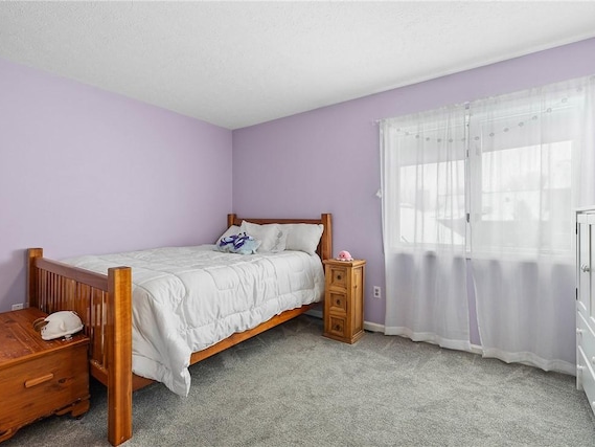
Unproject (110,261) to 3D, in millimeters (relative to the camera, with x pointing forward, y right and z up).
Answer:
(2585, -1526, -307)

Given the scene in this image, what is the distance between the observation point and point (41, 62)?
8.21 ft

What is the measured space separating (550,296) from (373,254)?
4.57ft

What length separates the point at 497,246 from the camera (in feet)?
8.24

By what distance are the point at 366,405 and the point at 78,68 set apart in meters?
3.30

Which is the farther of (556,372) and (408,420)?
(556,372)

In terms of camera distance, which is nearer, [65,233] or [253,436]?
[253,436]

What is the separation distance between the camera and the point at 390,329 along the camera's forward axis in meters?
3.01

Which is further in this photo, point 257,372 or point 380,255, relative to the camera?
point 380,255

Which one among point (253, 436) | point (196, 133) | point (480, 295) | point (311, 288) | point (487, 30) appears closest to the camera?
point (253, 436)

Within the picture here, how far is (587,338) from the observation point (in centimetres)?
181

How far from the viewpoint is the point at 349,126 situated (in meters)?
3.33

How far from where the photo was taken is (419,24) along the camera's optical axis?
2053mm

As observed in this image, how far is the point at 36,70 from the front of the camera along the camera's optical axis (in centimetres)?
261

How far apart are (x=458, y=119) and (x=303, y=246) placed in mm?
1808

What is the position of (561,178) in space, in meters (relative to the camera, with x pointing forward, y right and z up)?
(2.26, 1.84, 0.31)

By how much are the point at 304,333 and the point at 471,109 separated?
96.1 inches

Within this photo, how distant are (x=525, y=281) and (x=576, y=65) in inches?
61.3

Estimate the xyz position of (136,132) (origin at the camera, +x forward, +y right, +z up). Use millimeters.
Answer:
(3324, -1686, 951)

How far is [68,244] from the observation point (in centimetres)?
281

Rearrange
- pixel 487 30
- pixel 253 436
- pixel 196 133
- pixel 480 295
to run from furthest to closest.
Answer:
pixel 196 133, pixel 480 295, pixel 487 30, pixel 253 436

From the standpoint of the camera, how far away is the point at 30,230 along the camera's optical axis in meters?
2.58

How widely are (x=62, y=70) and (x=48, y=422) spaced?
2603mm
